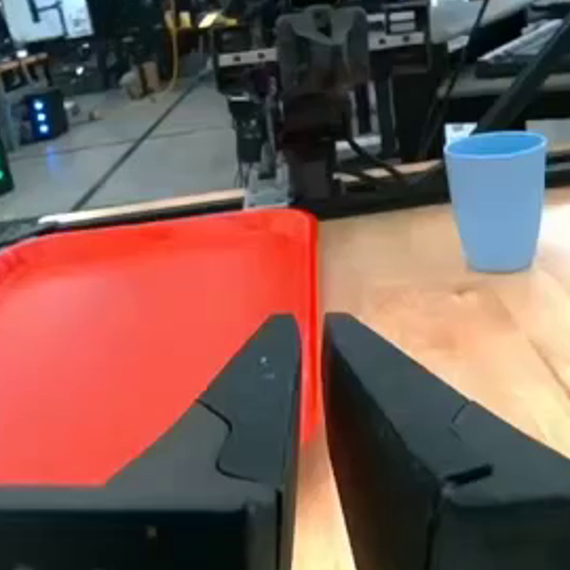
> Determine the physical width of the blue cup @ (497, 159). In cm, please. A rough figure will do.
7cm
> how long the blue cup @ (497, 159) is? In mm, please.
113mm
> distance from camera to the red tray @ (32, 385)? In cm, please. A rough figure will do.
50cm
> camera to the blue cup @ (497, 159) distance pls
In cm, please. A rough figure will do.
51cm
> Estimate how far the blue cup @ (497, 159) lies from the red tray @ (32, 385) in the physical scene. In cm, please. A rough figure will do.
38cm
